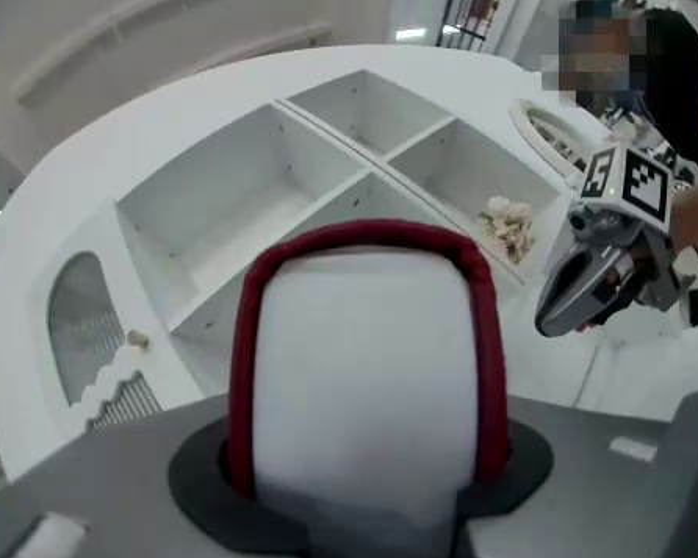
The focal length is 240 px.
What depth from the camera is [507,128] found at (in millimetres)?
821

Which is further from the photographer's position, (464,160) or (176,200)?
(464,160)

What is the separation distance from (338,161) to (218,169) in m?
0.286

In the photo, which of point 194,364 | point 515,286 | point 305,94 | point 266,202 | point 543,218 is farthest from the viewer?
point 266,202

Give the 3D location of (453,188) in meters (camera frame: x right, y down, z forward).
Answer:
(0.283, -0.248, 0.583)

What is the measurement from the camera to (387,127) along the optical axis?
60.3cm

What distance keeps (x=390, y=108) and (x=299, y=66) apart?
2.840ft

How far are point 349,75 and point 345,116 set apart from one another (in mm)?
119

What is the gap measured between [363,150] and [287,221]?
0.292m

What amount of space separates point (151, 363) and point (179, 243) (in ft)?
1.273

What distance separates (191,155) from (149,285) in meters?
0.285

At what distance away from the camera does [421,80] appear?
3.080 ft

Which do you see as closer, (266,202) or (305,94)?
(305,94)

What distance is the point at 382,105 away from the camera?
55.6cm

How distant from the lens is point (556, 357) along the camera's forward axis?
49.1 cm

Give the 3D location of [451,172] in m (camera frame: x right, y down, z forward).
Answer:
(0.268, -0.279, 0.553)

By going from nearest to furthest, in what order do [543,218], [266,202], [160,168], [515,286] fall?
[515,286], [160,168], [543,218], [266,202]

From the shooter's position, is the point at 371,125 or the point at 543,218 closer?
the point at 543,218

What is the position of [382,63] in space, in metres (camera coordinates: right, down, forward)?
(0.174, -1.186, 1.003)

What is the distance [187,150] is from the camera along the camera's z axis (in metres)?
0.387

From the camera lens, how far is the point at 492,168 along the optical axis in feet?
1.504

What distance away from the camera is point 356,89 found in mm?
546

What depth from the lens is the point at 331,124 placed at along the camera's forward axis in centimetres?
58.7
